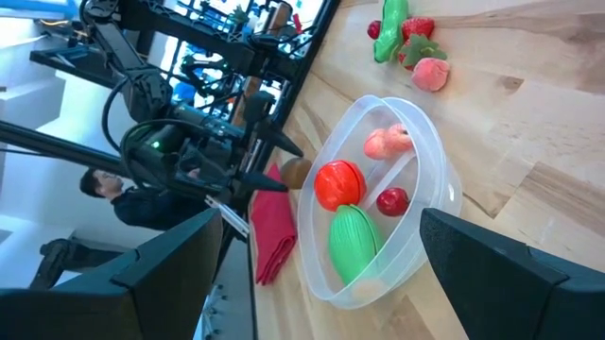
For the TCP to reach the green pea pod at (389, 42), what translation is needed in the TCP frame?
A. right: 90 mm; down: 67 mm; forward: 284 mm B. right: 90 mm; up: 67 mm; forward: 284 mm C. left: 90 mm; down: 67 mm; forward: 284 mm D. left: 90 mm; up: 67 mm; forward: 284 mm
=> B
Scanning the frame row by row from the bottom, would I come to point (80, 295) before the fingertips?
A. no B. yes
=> B
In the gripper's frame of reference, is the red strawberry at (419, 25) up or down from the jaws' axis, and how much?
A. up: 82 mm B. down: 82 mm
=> A
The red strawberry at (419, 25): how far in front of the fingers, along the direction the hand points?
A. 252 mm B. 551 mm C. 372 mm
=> A
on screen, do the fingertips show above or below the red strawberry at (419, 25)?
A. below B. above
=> A
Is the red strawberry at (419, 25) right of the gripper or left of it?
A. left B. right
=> B
